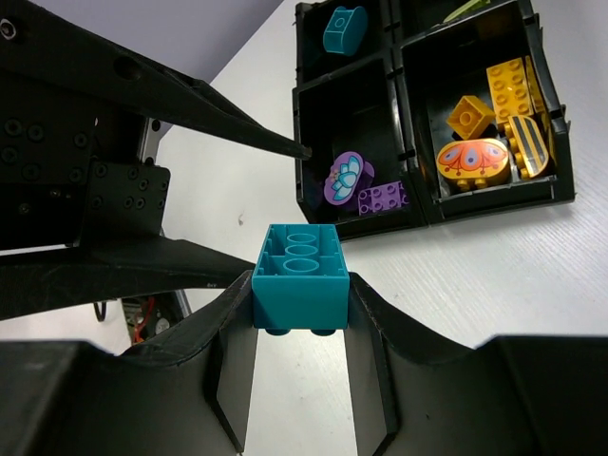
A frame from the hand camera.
the point at (465, 202) depth (from camera) (centimetres) = 34.0
Euclidean distance the point at (303, 300) to the point at (339, 433) (centimetres) = 32.7
depth at the point at (376, 171) (centimetres) = 43.7
the point at (303, 300) depth estimate (centimetres) = 12.2
